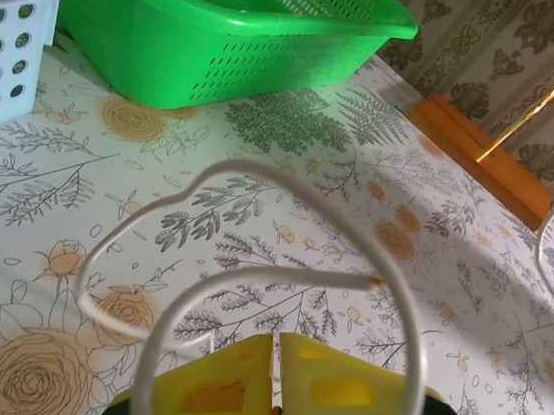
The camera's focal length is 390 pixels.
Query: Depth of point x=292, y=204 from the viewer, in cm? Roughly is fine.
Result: Roughly 29 cm.
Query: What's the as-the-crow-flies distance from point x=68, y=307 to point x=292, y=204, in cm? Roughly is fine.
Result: Just about 16 cm.
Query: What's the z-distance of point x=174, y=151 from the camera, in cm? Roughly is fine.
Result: Around 26 cm.
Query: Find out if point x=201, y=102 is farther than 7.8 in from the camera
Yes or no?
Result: Yes
